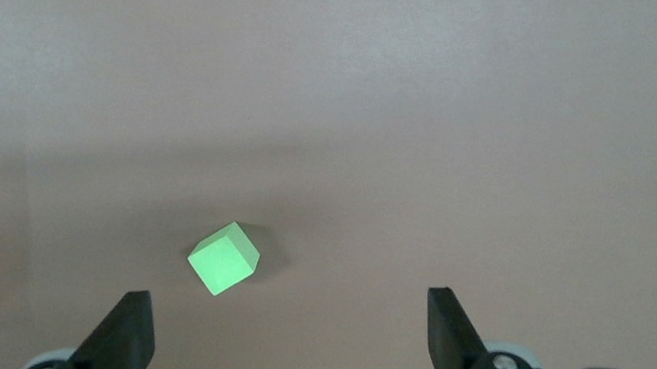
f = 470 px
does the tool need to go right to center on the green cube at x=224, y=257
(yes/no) no
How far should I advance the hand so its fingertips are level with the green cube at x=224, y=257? I'd say 39.6 cm.
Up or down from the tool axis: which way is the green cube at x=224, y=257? The gripper should go down.
